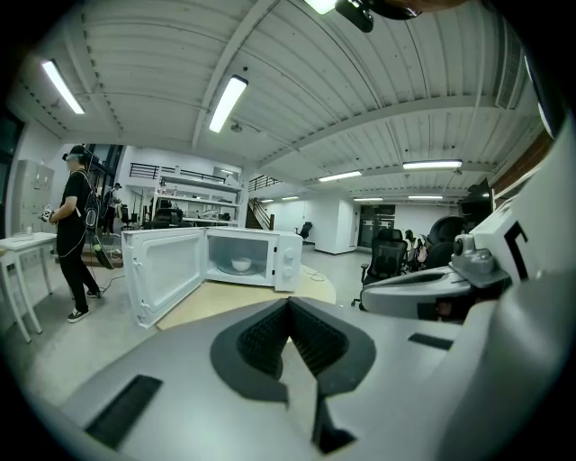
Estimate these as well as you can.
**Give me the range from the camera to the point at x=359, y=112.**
That's 1.58 metres.

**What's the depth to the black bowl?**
No black bowl in view, so I can't say.

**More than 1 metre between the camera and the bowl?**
no

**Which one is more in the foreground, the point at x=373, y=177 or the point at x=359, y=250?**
The point at x=373, y=177 is nearer the lens.

